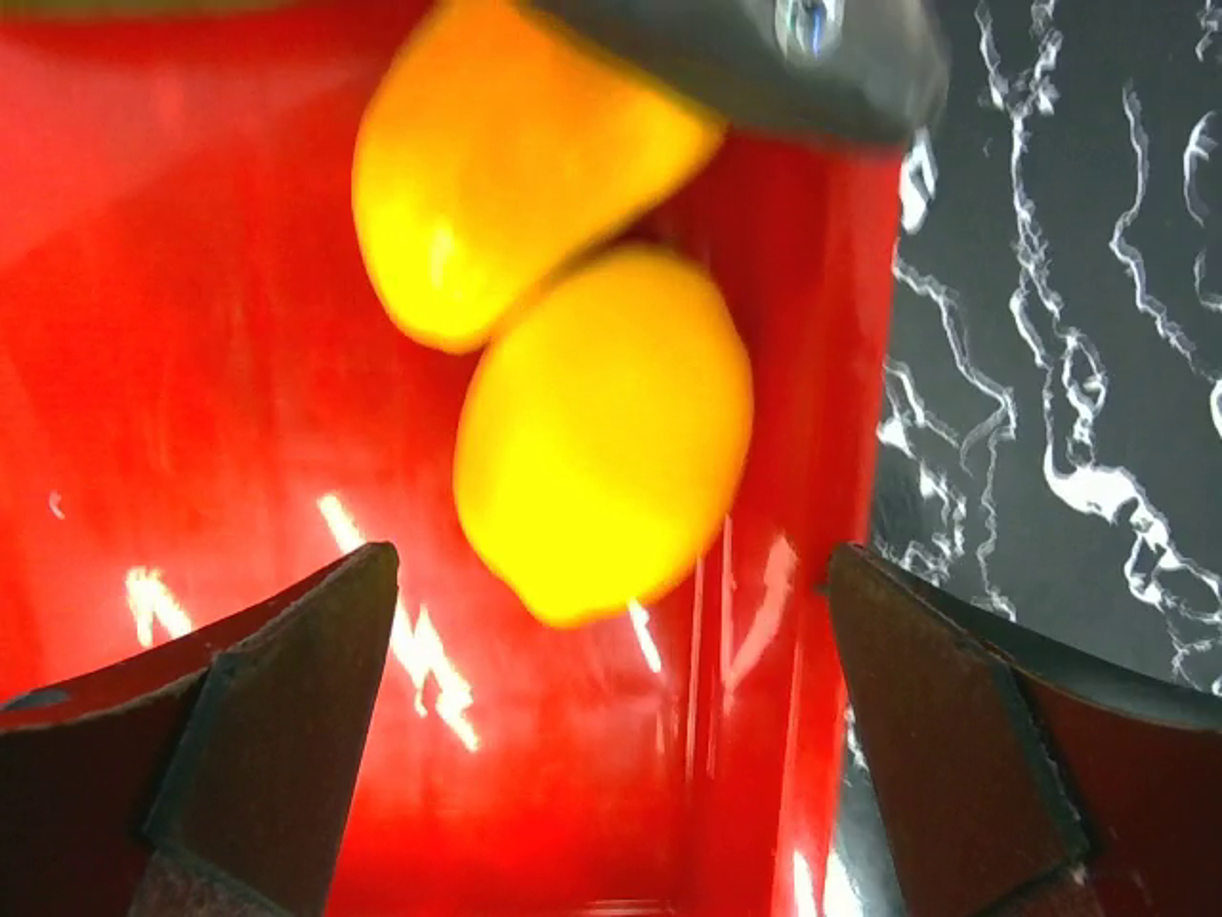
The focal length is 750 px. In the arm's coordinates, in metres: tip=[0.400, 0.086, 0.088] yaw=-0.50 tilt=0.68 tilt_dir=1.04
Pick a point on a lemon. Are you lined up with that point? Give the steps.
Lemon: at (604, 425)
Spot straight below the gripper: (608, 540)
Gap right in the image ≈ 0.000 m
Gap up in the image ≈ 0.026 m
Image right, in the arm's axes = (cos(yaw), sin(yaw)) = (cos(-0.50), sin(-0.50)) = (0.878, -0.479)
Image up, in the arm's axes = (-sin(yaw), cos(yaw)) = (0.479, 0.878)
Move = gap right × image right + gap up × image up = 0.000 × (0.878, -0.479) + 0.026 × (0.479, 0.878) = (0.012, 0.023) m
Goal = tip + move = (0.400, 0.086) + (0.012, 0.023) = (0.412, 0.109) m
Length of the move = √(0.012² + 0.023²) = 0.026 m
Lined up (within 0.02 m)? 0.026 ≥ 0.02, so no
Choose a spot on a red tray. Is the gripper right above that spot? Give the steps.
Red tray: at (218, 409)
Spot straight below the gripper: (608, 540)
Gap right in the image ≈ -0.110 m
Gap up in the image ≈ 0.024 m
Image right, in the arm's axes = (cos(yaw), sin(yaw)) = (cos(-0.50), sin(-0.50)) = (0.878, -0.479)
Image up, in the arm's axes = (-sin(yaw), cos(yaw)) = (0.479, 0.878)
Move = gap right × image right + gap up × image up = -0.110 × (0.878, -0.479) + 0.024 × (0.479, 0.878) = (-0.085, 0.074) m
Goal = tip + move = (0.400, 0.086) + (-0.085, 0.074) = (0.315, 0.160) m
Length of the move = √((-0.085)² + 0.074²) = 0.113 m
Lined up (within 0.02 m)? 0.113 ≥ 0.02, so no
